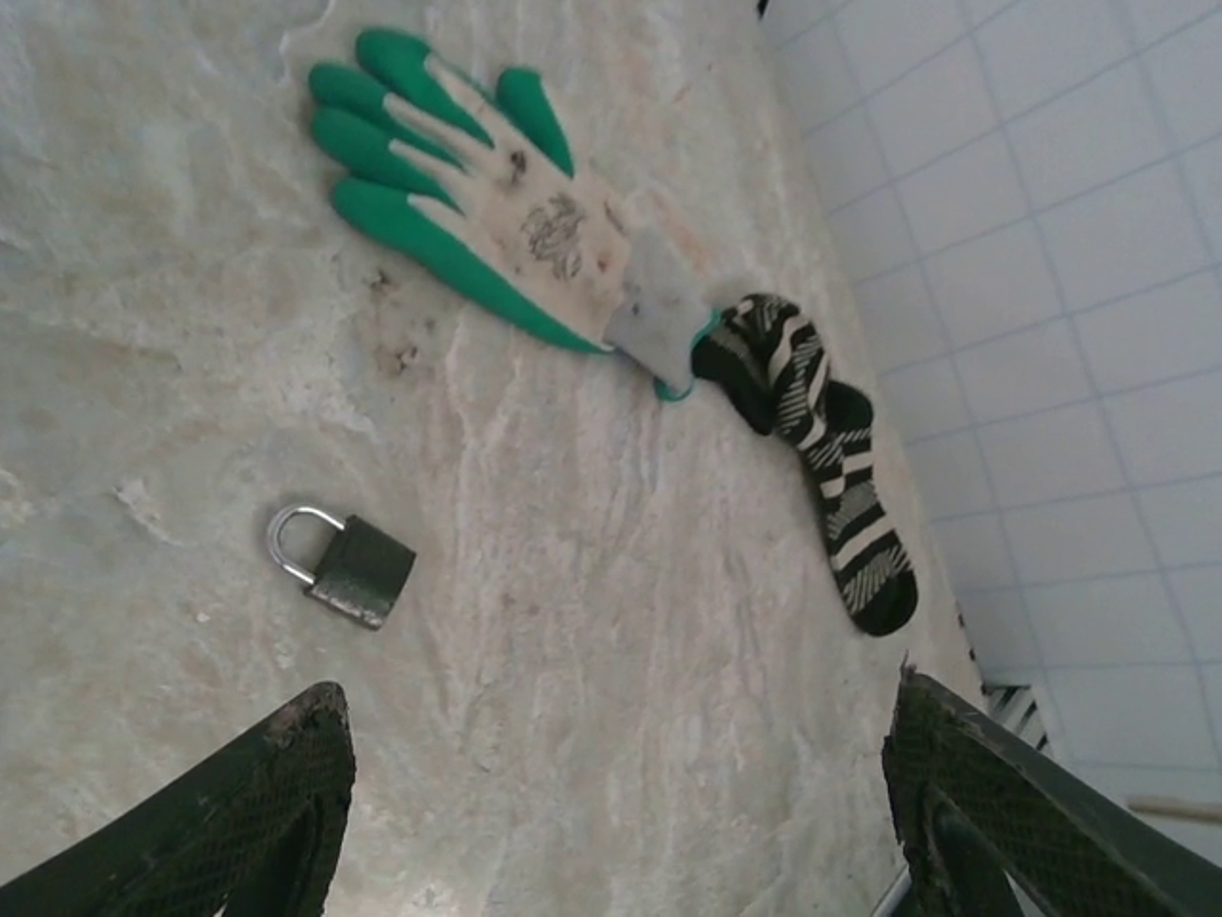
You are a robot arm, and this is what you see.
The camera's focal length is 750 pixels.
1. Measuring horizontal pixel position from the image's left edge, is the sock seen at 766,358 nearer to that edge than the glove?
no
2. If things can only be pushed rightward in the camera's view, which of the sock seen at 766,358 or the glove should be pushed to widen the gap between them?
the sock
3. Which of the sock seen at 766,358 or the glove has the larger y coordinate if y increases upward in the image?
the glove
